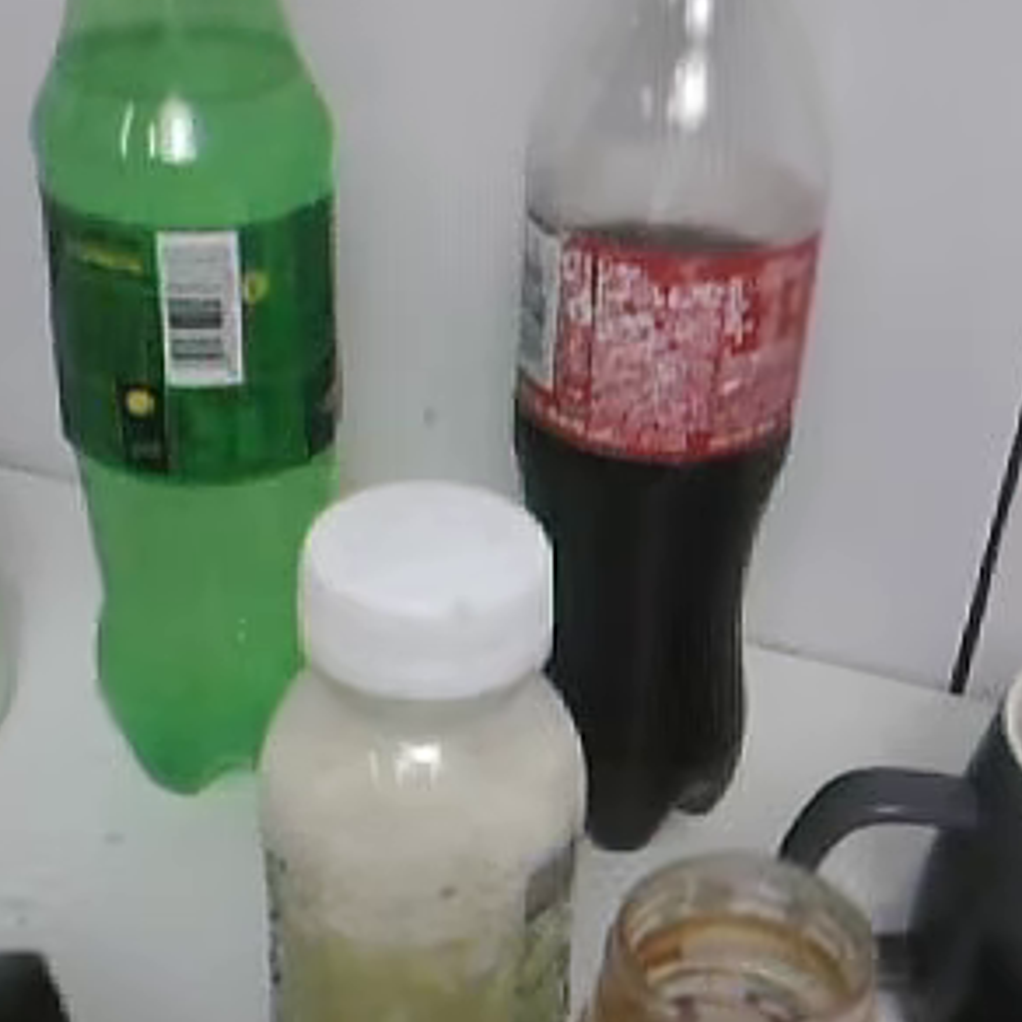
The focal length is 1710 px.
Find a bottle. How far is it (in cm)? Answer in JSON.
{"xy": [180, 124], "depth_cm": 33.0}
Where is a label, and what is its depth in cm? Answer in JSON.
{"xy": [197, 362], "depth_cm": 35.2}
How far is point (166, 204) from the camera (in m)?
0.334
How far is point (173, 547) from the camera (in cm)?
38.5
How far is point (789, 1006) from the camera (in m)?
0.176
